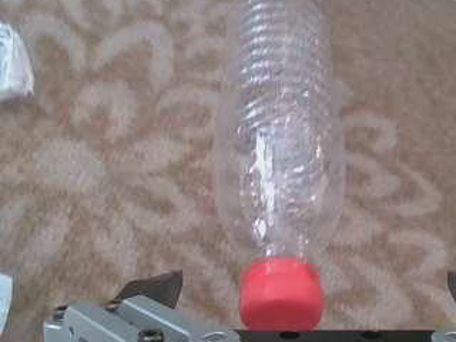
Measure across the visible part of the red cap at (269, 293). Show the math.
Real size: about 3.1 cm
Opposite edges: (240, 293), (322, 293)
Apparent size = 322 - 240 = 82 px
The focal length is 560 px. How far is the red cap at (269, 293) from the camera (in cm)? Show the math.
Distance from the camera = focal length * real size / apparent size = 560 * 3.1 / 82 = 21.2 cm
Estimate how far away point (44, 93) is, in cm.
27.4
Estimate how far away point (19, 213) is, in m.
0.226
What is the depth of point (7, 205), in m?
0.226
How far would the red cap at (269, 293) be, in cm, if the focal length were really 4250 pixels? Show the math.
Distance from the camera = focal length * real size / apparent size = 4250 * 3.1 / 82 = 160.7 cm
